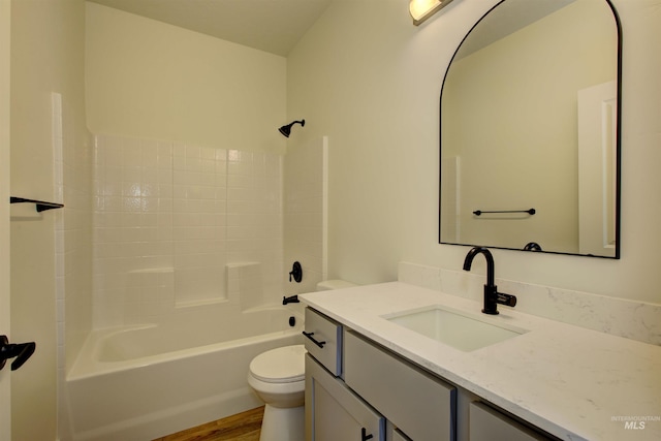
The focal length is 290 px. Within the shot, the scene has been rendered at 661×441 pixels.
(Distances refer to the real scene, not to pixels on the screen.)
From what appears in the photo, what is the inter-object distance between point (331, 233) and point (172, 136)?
159 centimetres

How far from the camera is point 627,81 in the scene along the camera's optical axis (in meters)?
0.80

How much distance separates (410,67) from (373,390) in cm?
145

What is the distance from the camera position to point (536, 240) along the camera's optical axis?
39.6 inches

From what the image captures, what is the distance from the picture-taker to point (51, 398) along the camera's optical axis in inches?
53.9

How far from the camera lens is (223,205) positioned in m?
2.67

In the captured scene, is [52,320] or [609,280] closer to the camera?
[609,280]

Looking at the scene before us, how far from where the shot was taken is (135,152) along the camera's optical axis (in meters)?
2.33

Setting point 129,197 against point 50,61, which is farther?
point 129,197

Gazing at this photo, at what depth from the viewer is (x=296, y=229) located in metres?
2.64

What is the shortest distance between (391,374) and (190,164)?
2.39m

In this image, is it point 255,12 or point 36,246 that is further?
point 255,12

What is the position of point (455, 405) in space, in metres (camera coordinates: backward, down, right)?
(-0.63, 0.39, 0.27)

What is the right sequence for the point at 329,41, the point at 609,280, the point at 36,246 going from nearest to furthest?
the point at 609,280 < the point at 36,246 < the point at 329,41

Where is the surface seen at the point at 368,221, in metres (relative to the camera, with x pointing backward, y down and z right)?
(-1.79, 0.01, 0.23)

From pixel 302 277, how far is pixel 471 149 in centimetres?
175

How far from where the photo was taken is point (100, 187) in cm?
222

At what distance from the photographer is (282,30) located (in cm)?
249

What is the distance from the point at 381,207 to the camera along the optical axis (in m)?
1.67

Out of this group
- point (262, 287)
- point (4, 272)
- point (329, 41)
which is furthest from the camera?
point (262, 287)

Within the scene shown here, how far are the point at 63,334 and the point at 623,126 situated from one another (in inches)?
96.5

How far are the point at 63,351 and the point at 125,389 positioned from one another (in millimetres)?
366

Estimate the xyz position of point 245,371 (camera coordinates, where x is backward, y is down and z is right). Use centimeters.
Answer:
(-190, 98, -55)
